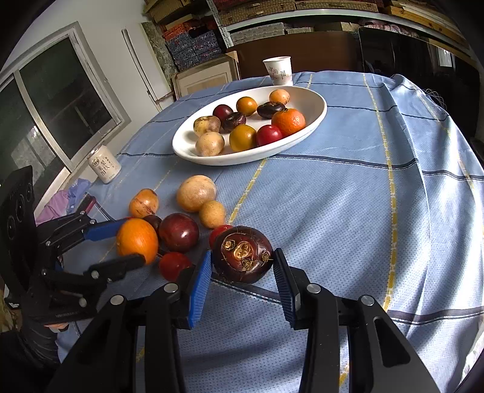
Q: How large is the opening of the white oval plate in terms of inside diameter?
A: About 24.8 cm.
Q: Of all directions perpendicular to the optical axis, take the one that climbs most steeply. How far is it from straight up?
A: About 45°.
